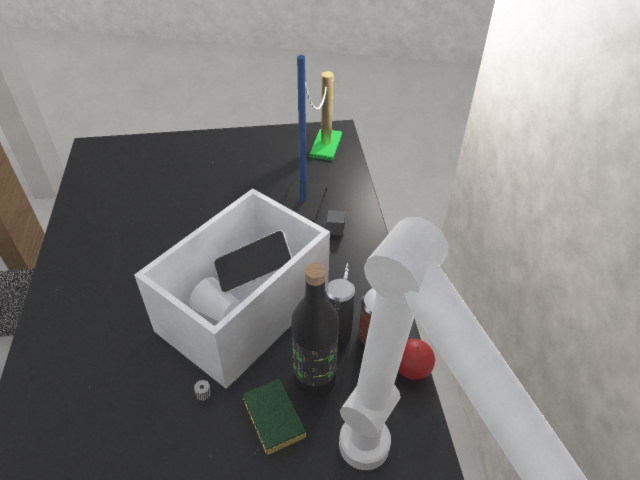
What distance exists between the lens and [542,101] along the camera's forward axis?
1.24 meters

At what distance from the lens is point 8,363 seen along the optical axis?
1035 mm

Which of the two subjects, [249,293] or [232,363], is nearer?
[232,363]

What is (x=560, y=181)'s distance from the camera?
1.20 m

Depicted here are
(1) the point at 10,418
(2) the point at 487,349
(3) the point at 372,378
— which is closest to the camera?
(2) the point at 487,349

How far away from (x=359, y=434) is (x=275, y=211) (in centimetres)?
46.2

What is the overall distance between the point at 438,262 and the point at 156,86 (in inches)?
129.18

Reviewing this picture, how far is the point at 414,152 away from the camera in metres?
3.02

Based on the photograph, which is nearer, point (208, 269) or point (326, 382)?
point (326, 382)

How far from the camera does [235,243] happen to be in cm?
115.5

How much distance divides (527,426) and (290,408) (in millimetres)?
524

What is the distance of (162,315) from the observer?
3.270 feet

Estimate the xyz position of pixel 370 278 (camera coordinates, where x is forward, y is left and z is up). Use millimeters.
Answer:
(584, -53, -41)

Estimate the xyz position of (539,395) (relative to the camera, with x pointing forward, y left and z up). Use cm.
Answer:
(137.9, -54.6, -38.7)

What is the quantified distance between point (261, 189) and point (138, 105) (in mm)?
2259

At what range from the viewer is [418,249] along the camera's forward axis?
0.56 m

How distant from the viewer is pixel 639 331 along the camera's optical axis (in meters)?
0.98
